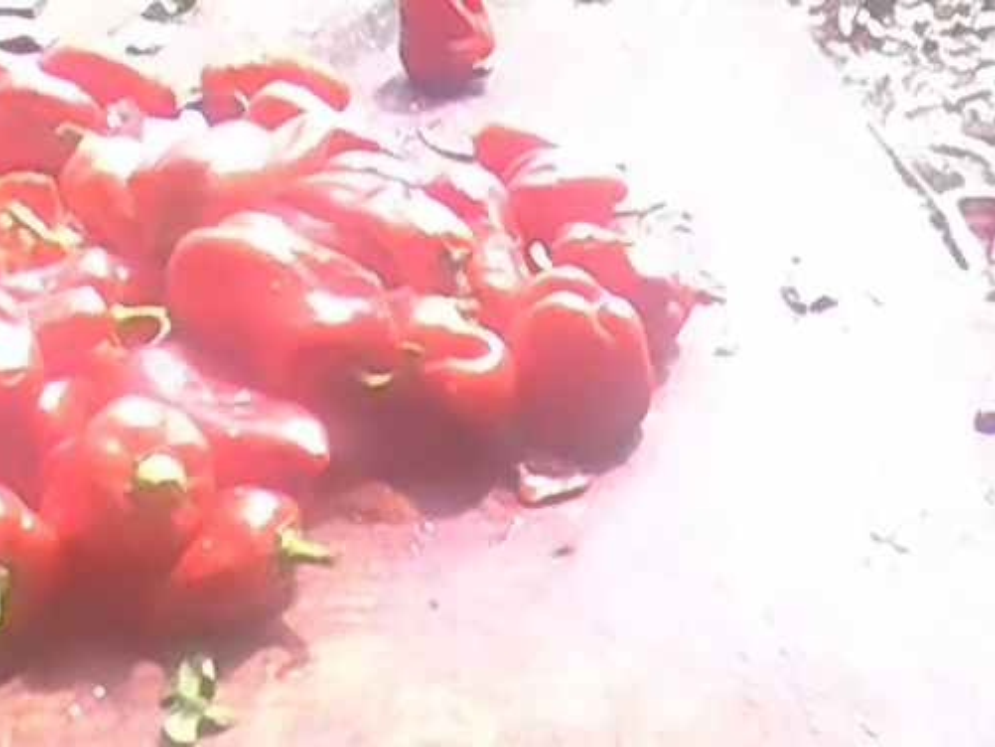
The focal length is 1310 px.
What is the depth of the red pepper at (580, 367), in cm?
76.8
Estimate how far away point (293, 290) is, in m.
0.709
